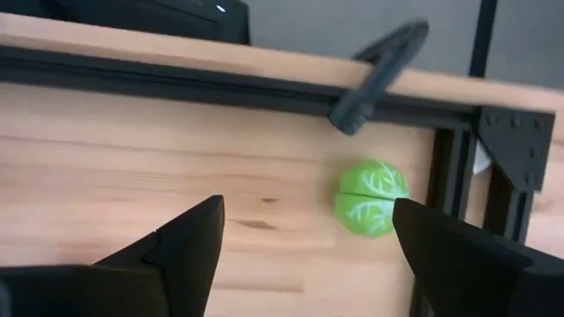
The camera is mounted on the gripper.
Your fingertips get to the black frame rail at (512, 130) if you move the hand 6.5 inches to the right, 0.1 inches up and 4.5 inches forward.
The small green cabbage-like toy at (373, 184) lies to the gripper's right.
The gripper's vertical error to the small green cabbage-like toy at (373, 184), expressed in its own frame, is 0.9 inches down.
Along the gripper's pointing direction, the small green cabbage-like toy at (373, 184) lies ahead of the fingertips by 2.9 inches.
